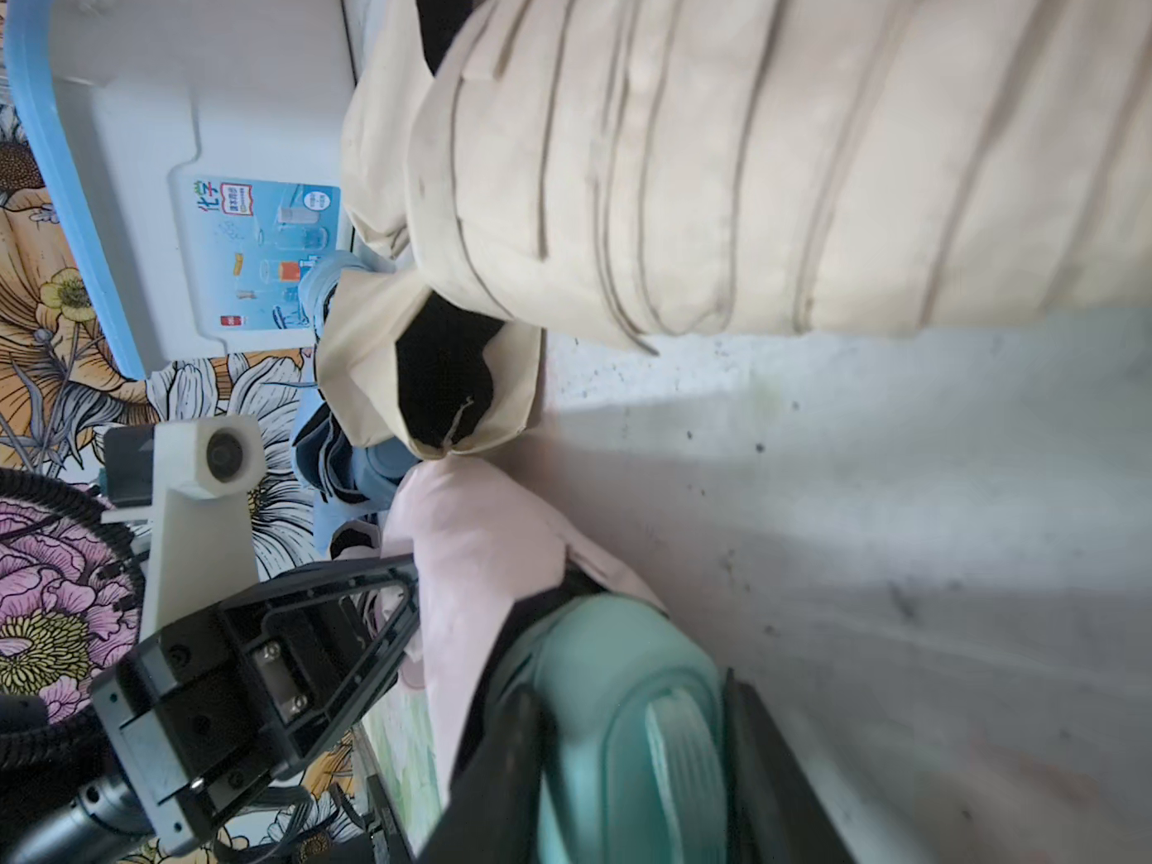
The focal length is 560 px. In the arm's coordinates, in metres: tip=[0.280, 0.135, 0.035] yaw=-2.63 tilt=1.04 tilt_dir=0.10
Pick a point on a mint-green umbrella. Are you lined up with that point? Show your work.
Mint-green umbrella: pixel (629, 688)
Where the gripper would land if lowered vertically: (763, 654)
Error right in the image ≈ 0.013 m (measured in the arm's xy plane; from this camera angle, the point appears left of the landing spot)
Error up in the image ≈ 0.013 m (measured in the arm's xy plane; from this camera angle, the point appears below the landing spot)
Image right, in the arm's axes = (cos(yaw), sin(yaw)) = (cos(-2.63), sin(-2.63)) = (-0.872, -0.490)
Image up, in the arm's axes = (-sin(yaw), cos(yaw)) = (0.490, -0.872)
Move = error right · image right + error up · image up = 0.013 · (-0.872, -0.490) + 0.013 · (0.490, -0.872) = (-0.005, -0.018) m
New position = tip + move = (0.280, 0.135) + (-0.005, -0.018) = (0.275, 0.117) m
Length of the move = √((-0.005)² + (-0.018)²) = 0.019 m
Lined up (within 0.02 m)? 0.019 < 0.02, so yes
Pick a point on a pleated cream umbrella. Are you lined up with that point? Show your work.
Pleated cream umbrella: pixel (758, 130)
Where the gripper would land if lowered vertically: (763, 654)
Error right in the image ≈ 0.031 m
Error up in the image ≈ 0.079 m
Image right, in the arm's axes = (cos(yaw), sin(yaw)) = (cos(-2.63), sin(-2.63)) = (-0.872, -0.490)
Image up, in the arm's axes = (-sin(yaw), cos(yaw)) = (0.490, -0.872)
Move = error right · image right + error up · image up = 0.031 · (-0.872, -0.490) + 0.079 · (0.490, -0.872) = (0.012, -0.084) m
New position = tip + move = (0.280, 0.135) + (0.012, -0.084) = (0.292, 0.051) m
Length of the move = √(0.012² + (-0.084)²) = 0.085 m
Lined up (within 0.02 m)? 0.085 ≥ 0.02, so no
